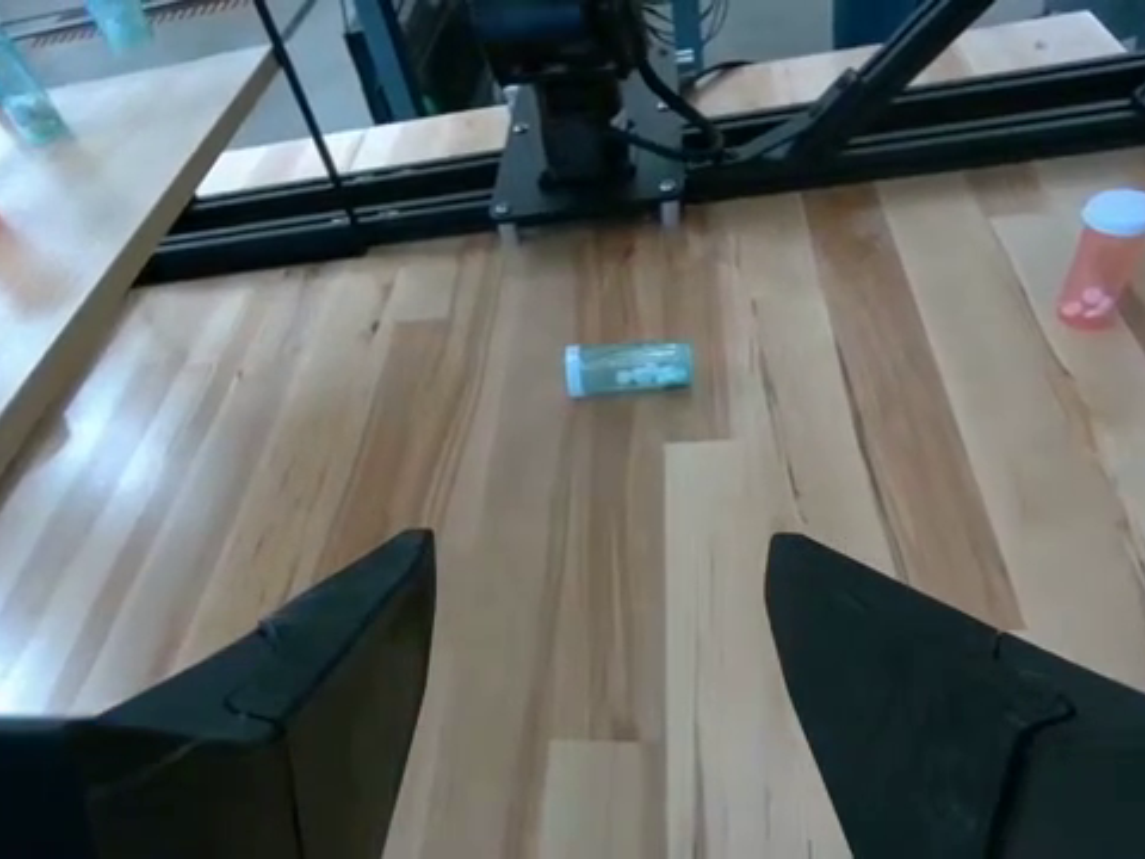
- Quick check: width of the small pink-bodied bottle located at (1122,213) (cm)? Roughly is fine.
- 3 cm or so.
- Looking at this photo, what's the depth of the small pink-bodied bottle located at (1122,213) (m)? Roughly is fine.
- It's 0.33 m away.
